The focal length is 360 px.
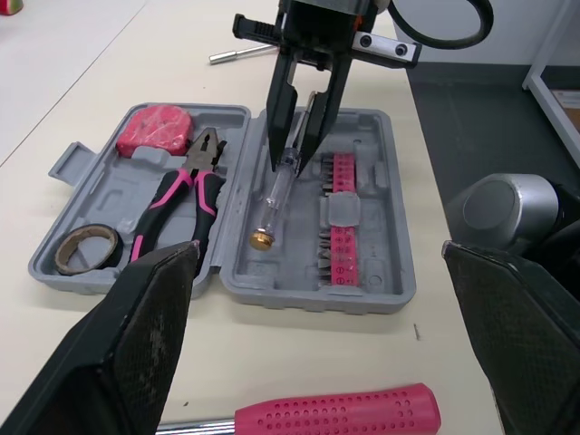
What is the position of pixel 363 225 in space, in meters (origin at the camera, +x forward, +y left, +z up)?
(0.255, -0.051, -0.004)

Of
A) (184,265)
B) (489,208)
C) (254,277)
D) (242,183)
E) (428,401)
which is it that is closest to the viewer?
(184,265)

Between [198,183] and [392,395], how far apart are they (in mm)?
195

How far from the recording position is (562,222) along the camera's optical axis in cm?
32.9

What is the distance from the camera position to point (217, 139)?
31.0cm

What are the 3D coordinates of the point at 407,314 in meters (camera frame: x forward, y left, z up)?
(0.219, -0.070, -0.058)

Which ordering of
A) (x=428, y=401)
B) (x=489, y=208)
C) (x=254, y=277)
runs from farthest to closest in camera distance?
(x=489, y=208)
(x=254, y=277)
(x=428, y=401)

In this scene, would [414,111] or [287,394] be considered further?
[414,111]

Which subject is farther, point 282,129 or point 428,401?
point 282,129

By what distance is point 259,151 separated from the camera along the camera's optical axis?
11.62 inches

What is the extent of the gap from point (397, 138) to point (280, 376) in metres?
0.234

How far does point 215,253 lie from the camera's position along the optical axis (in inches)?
9.23

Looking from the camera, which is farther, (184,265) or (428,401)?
(428,401)

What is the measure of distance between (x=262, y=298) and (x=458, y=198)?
0.286 meters

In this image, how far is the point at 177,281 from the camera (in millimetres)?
83

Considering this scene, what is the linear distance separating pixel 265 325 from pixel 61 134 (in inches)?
11.26

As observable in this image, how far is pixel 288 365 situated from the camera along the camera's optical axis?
0.200m

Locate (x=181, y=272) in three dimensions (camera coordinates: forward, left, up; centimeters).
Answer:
(8.7, 2.7, -1.3)

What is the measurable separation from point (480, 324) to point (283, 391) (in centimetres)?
13.8

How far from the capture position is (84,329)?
0.195 ft

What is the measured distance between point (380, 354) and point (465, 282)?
0.129m

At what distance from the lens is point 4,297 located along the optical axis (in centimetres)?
22.9

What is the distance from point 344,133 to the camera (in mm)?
325
